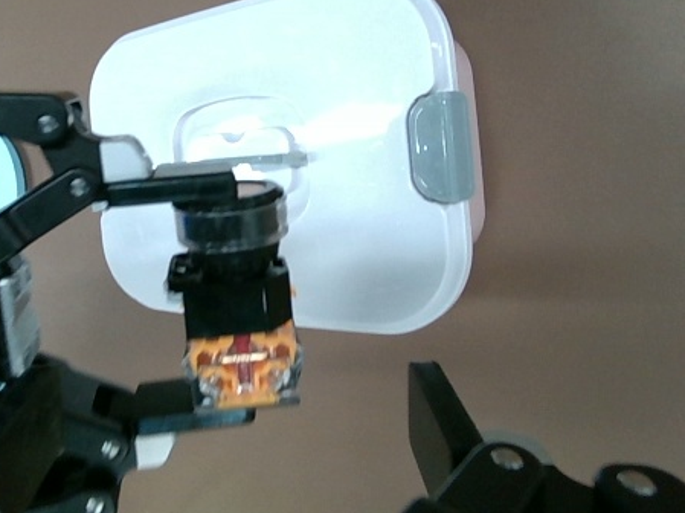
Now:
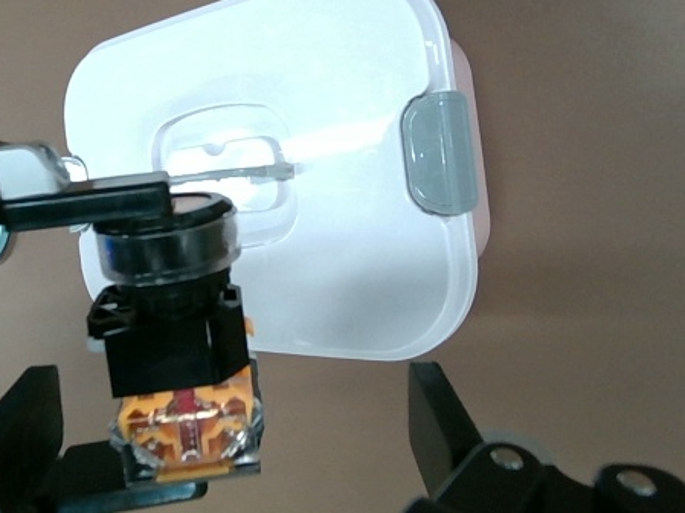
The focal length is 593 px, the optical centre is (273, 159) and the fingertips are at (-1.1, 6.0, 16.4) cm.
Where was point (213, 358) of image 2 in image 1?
[266, 311]
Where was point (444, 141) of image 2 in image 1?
[446, 136]
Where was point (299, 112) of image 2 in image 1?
[313, 105]
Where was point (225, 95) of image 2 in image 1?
[243, 87]
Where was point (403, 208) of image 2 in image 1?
[406, 195]
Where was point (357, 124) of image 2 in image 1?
[366, 118]
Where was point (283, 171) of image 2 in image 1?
[297, 159]
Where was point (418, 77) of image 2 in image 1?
[424, 77]
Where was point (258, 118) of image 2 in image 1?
[275, 109]
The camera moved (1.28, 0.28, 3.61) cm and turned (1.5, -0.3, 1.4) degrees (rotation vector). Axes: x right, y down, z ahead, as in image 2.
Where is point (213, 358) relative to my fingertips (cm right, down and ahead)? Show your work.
In image 1: (266, 311)
Lens distortion: small
Without the rotation = (266, 311) rotated by (-1.5, 0.3, -1.4) degrees = (273, 328)
Shift in x = 273 - 213 = 60 px
Pixels from centre = 273 - 273 = 0 px
Depth = (focal length × move right - pixels from centre × move ahead) / shift = (593 × 1.28 - 0 × 3.61) / 60 = (759.04 - 0) / 60 = 759.04 / 60 = 12.7 cm
Right of the camera = (x - centre x) × depth / focal length = (213 - 273) × 12.7 / 593 = -1.3 cm
Down from the camera = (y - centre y) × depth / focal length = (358 - 159) × 12.7 / 593 = 4.3 cm
Offset = (right, down, depth) - fingertips = (-1.3, 4.3, 12.7) - (-1.1, 6.0, 16.4) = (-0.2, -1.7, -3.7) cm
Would the fingertips close on that exact spot? no
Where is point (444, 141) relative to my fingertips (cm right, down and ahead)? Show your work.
In image 1: (446, 136)
Lens distortion: small
Without the rotation = (446, 136) rotated by (-1.5, 0.3, -1.4) degrees = (449, 147)
Shift in y = 147 - 141 = 6 px, too small to triangulate
Estimated depth ≈ 31.0 cm
Right of the camera = (x - centre x) × depth / focal length = (444 - 273) × 31.0 / 593 = 8.9 cm
Down from the camera = (y - centre y) × depth / focal length = (141 - 159) × 31.0 / 593 = -0.9 cm
Offset = (right, down, depth) - fingertips = (8.9, -0.9, 31.0) - (-1.1, 6.0, 16.4) = (10.0, -6.9, 14.6) cm
Would the fingertips close on that exact spot? no
